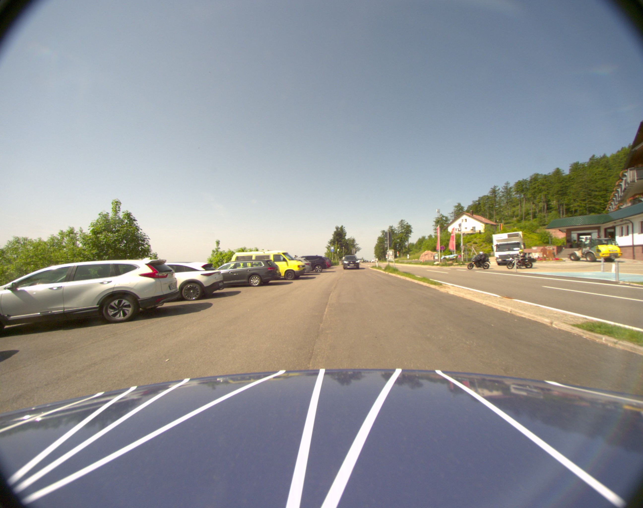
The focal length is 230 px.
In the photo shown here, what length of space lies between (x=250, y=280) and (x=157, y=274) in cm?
546

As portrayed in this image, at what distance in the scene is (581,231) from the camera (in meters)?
32.4

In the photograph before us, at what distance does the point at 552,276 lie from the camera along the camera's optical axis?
15422 mm

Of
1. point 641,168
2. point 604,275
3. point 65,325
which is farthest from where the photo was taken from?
point 641,168

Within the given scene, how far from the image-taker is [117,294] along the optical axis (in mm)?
5755

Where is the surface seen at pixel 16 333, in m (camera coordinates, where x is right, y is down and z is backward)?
(-8.21, 2.07, -6.05)

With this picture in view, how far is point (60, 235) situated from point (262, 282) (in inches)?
427

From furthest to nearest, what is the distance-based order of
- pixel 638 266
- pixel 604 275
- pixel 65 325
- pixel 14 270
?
pixel 638 266, pixel 604 275, pixel 14 270, pixel 65 325

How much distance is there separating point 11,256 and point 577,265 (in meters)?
40.6

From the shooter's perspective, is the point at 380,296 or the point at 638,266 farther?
the point at 638,266

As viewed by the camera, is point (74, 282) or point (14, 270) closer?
point (74, 282)

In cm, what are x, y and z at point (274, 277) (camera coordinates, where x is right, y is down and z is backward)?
(-258, 114, -1204)

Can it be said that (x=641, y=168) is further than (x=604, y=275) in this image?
Yes

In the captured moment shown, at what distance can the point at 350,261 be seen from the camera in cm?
2520

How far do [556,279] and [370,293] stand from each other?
12724 mm

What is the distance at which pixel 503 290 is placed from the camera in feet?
31.5

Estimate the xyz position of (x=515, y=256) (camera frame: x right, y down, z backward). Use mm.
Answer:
(18352, 21, -21449)

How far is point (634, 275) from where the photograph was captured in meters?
14.6

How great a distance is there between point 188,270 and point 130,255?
6190mm

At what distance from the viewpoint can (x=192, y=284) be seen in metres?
8.52

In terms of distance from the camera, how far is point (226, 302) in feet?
27.9

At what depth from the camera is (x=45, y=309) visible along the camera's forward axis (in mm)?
5344

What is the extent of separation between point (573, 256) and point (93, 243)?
137 ft
